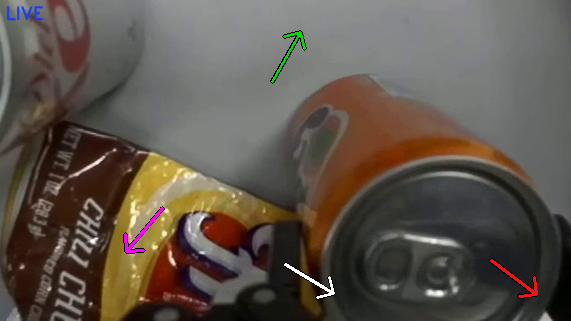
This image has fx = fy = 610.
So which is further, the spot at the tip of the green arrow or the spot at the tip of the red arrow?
spot at the tip of the green arrow

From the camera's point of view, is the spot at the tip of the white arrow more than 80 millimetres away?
Yes.

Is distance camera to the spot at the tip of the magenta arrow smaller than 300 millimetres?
Yes.

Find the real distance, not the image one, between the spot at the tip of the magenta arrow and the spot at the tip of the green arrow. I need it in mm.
101

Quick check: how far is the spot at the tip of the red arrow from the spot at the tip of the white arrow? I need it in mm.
49

